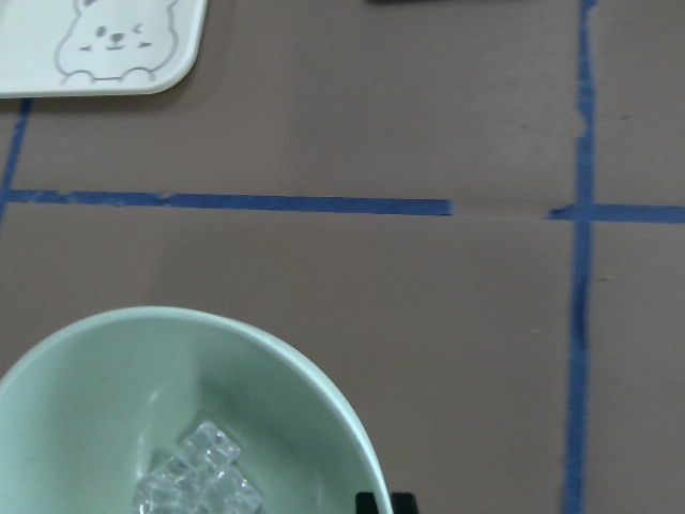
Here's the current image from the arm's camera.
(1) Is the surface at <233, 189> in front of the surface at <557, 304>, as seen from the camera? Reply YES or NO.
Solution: NO
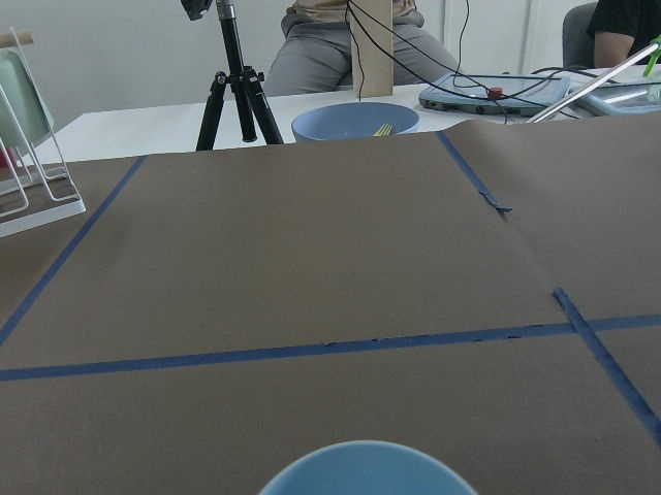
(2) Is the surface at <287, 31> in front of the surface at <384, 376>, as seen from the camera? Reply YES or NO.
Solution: NO
